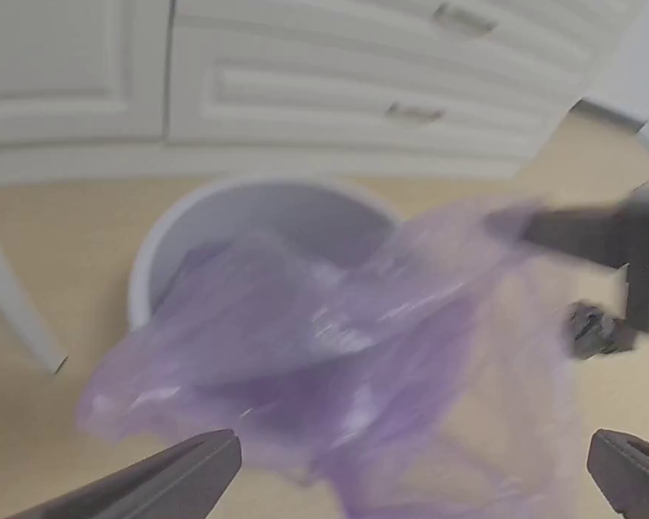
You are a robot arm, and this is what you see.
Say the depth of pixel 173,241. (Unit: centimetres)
27.9 centimetres
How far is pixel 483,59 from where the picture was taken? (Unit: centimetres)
56.2 centimetres
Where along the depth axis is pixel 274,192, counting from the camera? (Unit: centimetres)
33.2 centimetres
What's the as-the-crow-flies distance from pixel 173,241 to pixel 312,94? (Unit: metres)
0.374 metres
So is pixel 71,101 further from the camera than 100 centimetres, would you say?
no
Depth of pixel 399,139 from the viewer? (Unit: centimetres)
67.9 centimetres
